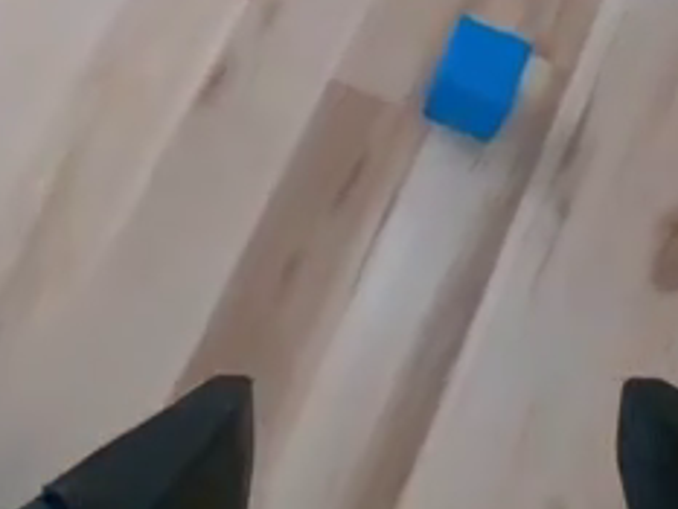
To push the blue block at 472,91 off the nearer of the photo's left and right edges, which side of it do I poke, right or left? left
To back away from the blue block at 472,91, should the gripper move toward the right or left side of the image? left
